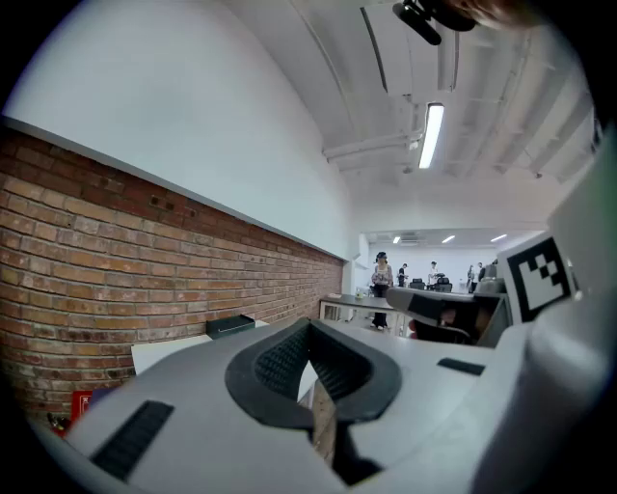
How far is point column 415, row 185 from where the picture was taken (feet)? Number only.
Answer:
9.7
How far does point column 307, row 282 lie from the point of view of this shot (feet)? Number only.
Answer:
5.6
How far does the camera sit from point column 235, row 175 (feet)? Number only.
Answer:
2.3
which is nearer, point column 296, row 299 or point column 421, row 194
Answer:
point column 296, row 299
